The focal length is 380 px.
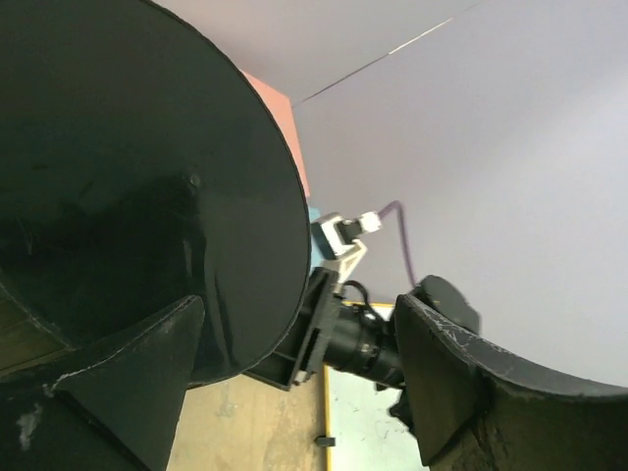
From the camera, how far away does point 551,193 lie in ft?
2.066

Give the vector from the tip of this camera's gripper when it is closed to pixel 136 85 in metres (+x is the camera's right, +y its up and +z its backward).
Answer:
(-0.075, 0.095, -0.024)

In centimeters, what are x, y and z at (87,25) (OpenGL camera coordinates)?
(-9.4, 8.7, -15.4)

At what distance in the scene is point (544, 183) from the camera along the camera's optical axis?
63.4 centimetres

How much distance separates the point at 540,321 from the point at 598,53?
17.22 inches

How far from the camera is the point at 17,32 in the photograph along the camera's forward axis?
0.138m

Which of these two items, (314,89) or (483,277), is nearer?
(483,277)

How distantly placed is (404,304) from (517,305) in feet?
2.075

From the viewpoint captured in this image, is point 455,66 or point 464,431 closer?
point 464,431

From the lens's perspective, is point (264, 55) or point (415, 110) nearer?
point (264, 55)

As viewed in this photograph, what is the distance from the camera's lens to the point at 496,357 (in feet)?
0.280

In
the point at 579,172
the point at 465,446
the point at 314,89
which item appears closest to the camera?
the point at 465,446

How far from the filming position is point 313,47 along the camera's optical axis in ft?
2.112

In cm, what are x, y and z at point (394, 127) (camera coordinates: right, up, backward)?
(15.0, 22.1, -75.2)

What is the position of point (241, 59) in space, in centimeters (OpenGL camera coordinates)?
(-12.5, 29.1, -61.4)

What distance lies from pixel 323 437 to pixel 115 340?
23.32 inches

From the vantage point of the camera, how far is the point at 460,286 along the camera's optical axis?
71.5cm

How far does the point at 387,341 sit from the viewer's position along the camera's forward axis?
35.6cm

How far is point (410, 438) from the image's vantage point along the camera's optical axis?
2.245 feet

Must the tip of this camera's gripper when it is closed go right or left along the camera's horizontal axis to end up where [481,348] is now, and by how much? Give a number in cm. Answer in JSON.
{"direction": "right", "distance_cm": 4.7}

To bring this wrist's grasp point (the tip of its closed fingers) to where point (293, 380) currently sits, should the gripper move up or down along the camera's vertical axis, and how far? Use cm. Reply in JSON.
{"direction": "down", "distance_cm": 8.8}

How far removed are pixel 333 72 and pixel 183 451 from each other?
0.681 meters

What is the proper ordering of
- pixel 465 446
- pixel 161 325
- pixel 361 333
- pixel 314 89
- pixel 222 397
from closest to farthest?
pixel 465 446
pixel 161 325
pixel 361 333
pixel 222 397
pixel 314 89

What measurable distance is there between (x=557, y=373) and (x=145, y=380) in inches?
3.75

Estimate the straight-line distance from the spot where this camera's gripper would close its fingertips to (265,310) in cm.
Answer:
6.9

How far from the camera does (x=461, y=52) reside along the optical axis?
0.681 meters

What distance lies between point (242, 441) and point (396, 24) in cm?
69.3
